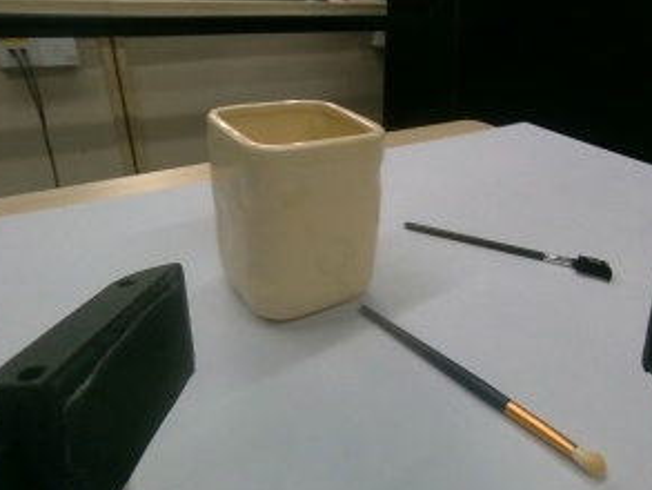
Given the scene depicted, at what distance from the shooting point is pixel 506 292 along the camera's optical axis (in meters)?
0.321

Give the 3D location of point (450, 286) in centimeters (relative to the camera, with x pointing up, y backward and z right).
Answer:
(-2.8, -32.8, 8.7)

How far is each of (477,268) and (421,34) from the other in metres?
1.232

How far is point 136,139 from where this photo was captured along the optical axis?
145.6cm

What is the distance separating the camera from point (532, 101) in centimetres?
126.9

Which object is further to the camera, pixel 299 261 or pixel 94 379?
pixel 299 261

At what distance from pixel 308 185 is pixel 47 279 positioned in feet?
0.641

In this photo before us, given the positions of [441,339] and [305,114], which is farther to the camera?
[305,114]

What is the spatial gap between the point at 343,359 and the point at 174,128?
54.68 inches

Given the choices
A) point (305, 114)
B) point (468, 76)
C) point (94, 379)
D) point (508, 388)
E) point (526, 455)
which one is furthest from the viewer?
point (468, 76)

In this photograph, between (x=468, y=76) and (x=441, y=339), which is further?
(x=468, y=76)

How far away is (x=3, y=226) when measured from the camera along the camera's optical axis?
0.386m

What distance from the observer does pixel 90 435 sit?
0.208 ft

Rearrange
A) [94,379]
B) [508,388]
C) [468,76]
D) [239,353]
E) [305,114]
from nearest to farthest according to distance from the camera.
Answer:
[94,379] → [508,388] → [239,353] → [305,114] → [468,76]

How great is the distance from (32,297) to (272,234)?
0.167 metres

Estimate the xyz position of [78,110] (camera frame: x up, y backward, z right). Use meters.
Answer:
(0.355, -1.330, -0.647)

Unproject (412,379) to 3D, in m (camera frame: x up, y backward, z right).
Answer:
(-0.071, -0.252, 0.046)

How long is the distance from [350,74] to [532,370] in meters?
1.669

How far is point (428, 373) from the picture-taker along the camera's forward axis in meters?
0.256

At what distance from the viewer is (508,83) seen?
132.9 centimetres

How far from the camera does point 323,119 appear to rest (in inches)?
12.29

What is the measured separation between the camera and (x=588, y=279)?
33.7cm

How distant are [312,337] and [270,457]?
80 mm
